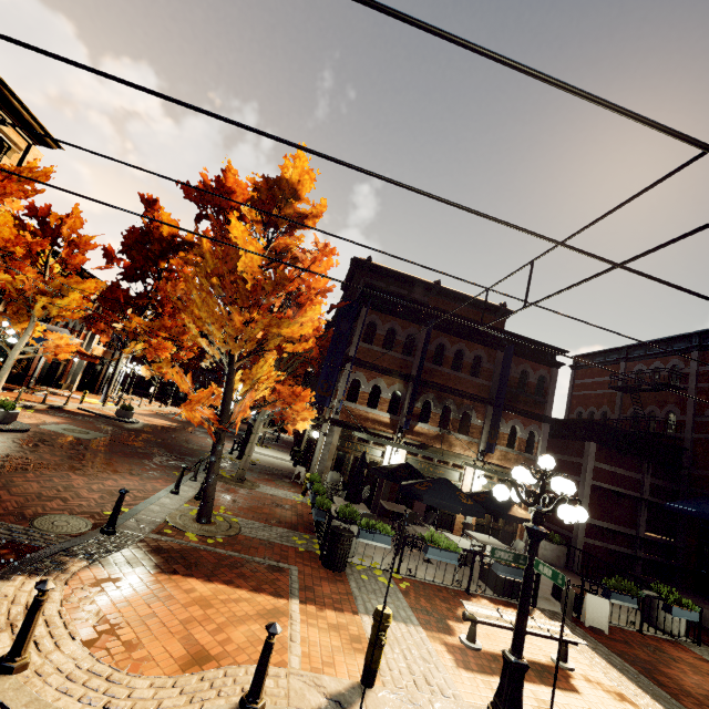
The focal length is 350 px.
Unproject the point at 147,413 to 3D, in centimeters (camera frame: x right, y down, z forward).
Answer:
(-1748, 502, 3000)

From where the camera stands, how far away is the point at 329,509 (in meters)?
9.71

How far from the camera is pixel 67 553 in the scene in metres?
6.14

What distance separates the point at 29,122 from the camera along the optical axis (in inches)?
710

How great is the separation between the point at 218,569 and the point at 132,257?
2807 centimetres

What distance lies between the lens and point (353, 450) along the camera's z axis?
1573 cm

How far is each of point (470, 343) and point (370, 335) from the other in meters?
4.95

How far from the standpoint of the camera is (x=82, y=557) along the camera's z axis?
6.15 metres

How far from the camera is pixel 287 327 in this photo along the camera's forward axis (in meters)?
9.23

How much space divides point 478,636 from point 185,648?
5.66 m

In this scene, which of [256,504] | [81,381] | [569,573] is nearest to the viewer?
[256,504]

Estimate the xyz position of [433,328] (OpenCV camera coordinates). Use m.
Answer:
(3.82, -1.25, 17.08)

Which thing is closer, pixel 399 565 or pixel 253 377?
pixel 399 565

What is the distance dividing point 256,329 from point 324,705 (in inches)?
273

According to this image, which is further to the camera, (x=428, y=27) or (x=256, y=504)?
(x=256, y=504)

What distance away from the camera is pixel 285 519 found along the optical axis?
37.2ft

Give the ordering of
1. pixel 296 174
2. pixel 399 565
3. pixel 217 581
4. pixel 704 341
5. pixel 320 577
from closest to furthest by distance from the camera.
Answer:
pixel 217 581, pixel 320 577, pixel 399 565, pixel 296 174, pixel 704 341

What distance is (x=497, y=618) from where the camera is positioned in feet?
22.7

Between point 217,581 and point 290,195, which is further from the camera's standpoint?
point 290,195

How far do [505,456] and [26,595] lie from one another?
16660 millimetres

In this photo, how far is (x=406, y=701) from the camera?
4777 millimetres

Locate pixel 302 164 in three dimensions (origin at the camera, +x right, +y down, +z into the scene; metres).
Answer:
(-1.48, -5.45, 10.17)

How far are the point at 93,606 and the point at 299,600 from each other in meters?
3.29
